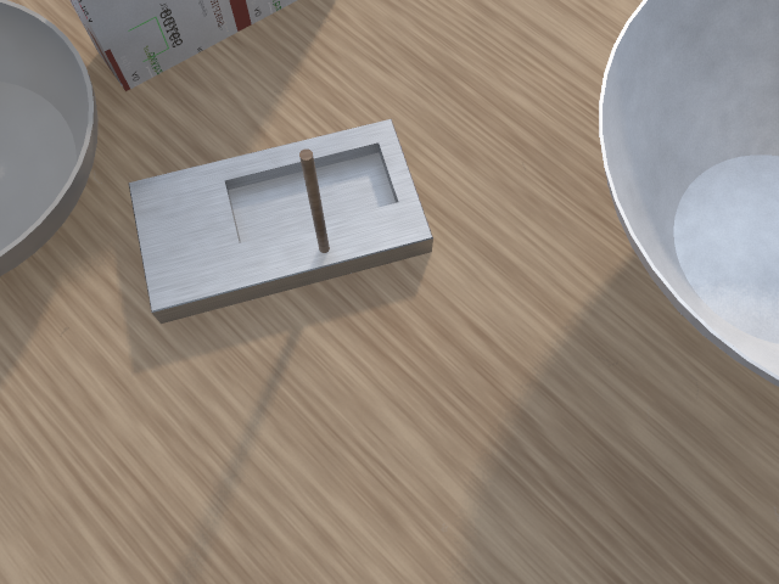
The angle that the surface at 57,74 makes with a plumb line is 35 deg.
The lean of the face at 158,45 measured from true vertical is 0 deg.
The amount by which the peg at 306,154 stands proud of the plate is 7 cm.
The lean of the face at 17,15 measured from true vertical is 11 deg.
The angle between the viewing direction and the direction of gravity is 22 deg.
